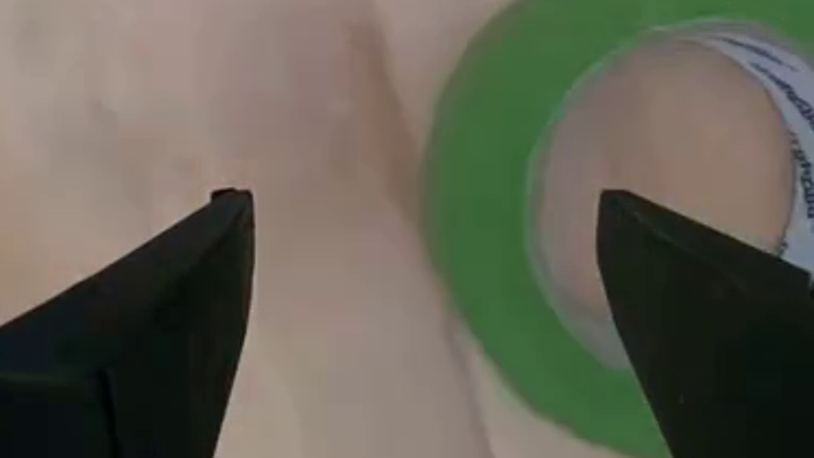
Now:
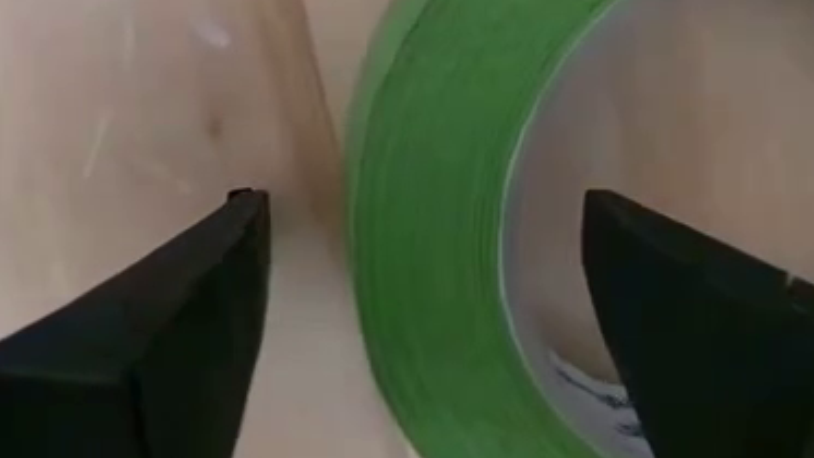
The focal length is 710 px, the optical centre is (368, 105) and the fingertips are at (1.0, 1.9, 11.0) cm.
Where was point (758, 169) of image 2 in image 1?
[696, 174]
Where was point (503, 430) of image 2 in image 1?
[535, 336]
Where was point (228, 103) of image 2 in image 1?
[348, 150]
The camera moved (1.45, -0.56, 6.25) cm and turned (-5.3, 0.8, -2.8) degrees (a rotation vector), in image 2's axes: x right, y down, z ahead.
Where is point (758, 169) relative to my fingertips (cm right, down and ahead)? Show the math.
Match in image 1: (696, 174)
Lens distortion: small
With the camera's turn undone = (696, 174) rotated by (5.3, -0.8, 2.8) degrees = (680, 123)
Shift in x = 680 - 758 = -78 px
Pixels from centre = 680 - 368 = 312 px
Depth = (focal length * move right - pixels from centre * move ahead) / shift = (710 * 1.45 - 312 * 6.25) / (-78) = (1029.5 - 1950) / (-78) = -920.5 / (-78) = 11.8 cm
Right of the camera = (x - centre x) * depth / focal length = (758 - 368) * 11.8 / 710 = 6.5 cm
Down from the camera = (y - centre y) * depth / focal length = (169 - 105) * 11.8 / 710 = 1.1 cm
Offset = (right, down, depth) - fingertips = (6.5, 1.1, 11.8) - (1.0, 1.9, 11.0) = (5.5, -0.8, 0.8) cm
Between the fingers? no
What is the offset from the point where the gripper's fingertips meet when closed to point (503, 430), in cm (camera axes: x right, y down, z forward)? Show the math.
Match in image 1: (535, 336)
Lens distortion: small
With the camera's turn undone = (535, 336) rotated by (5.3, -0.8, 2.8) degrees = (511, 272)
Shift in y = 272 - 430 = -158 px
Pixels from centre = 272 - 105 = 167 px
Depth = (focal length * move down - pixels from centre * move ahead) / shift = (710 * (-0.56) - 167 * 6.25) / (-158) = (-397.6 - 1043.75) / (-158) = -1441.35 / (-158) = 9.1 cm
Right of the camera = (x - centre x) * depth / focal length = (503 - 368) * 9.1 / 710 = 1.7 cm
Down from the camera = (y - centre y) * depth / focal length = (430 - 105) * 9.1 / 710 = 4.2 cm
Offset = (right, down, depth) - fingertips = (1.7, 4.2, 9.1) - (1.0, 1.9, 11.0) = (0.7, 2.3, -1.9) cm
Between the fingers? maybe
